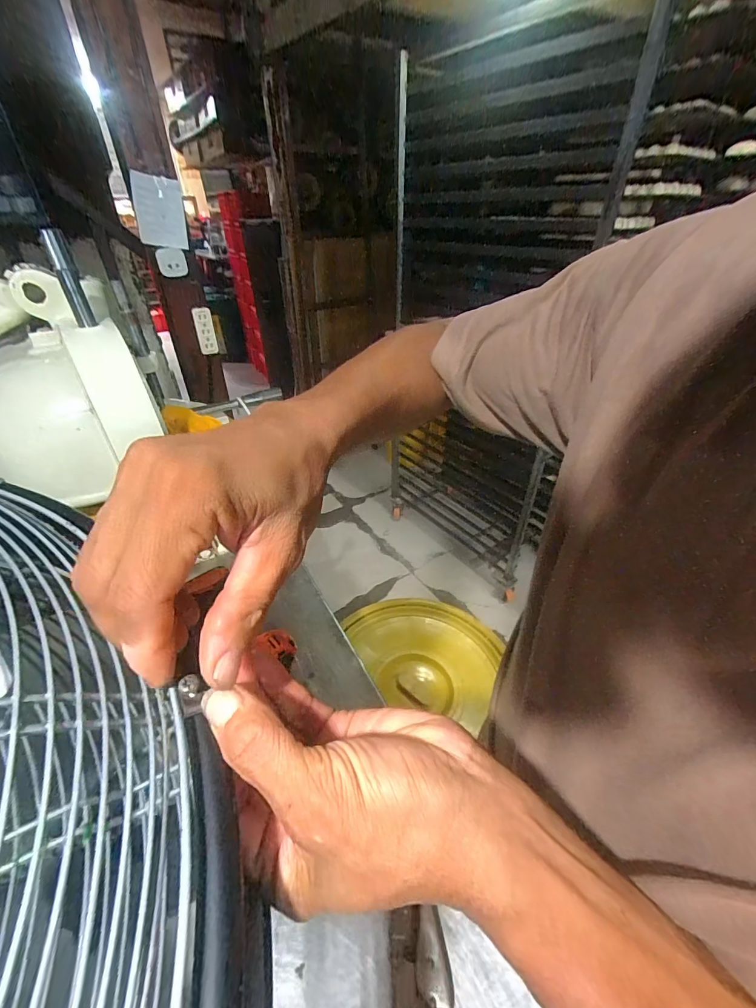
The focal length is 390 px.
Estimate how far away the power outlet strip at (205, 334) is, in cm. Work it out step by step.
Opposite edges: (200, 307), (211, 355)
Real size ≈ 12.6 cm
Size in the image = √((211 − 200)² + (355 − 307)²) = 49 px
Depth = focal length × real size / size in the image = 390 × 12.6 / 49 = 100.3 cm
